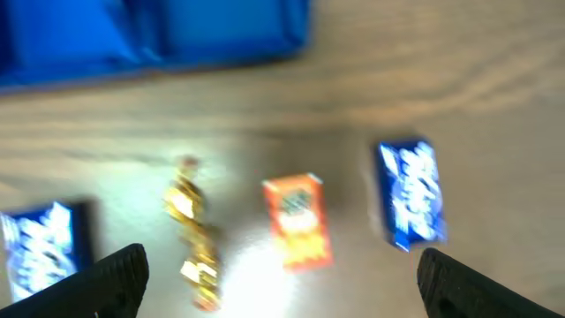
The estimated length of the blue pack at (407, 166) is 7.4 centimetres.
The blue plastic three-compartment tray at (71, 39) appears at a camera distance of 20.0 centimetres.
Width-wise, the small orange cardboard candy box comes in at 3.9 centimetres.
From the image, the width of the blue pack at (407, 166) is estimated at 4.2 centimetres.
